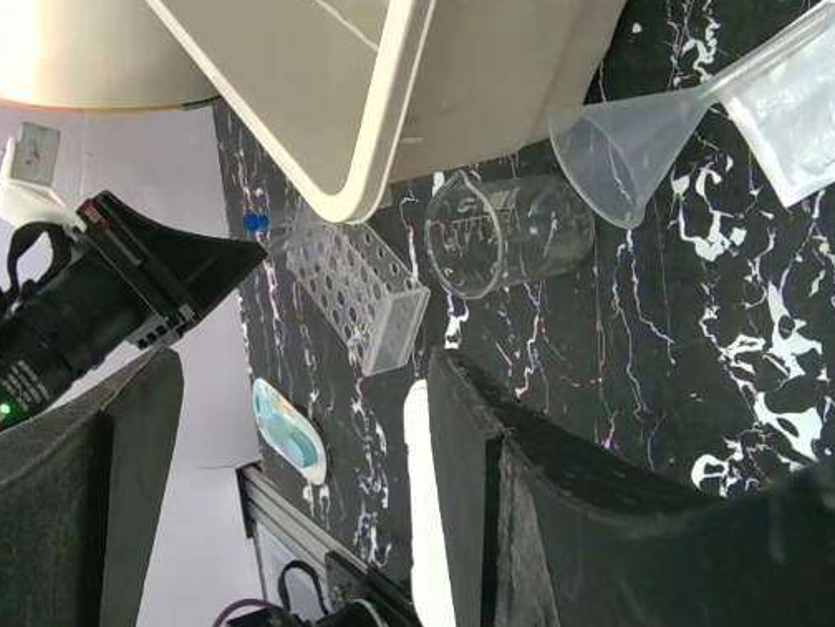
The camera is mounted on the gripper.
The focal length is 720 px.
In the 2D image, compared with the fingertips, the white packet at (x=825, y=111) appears higher.
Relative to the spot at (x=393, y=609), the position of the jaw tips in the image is higher.
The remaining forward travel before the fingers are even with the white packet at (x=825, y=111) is 0.129 m.
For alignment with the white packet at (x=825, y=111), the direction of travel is right.
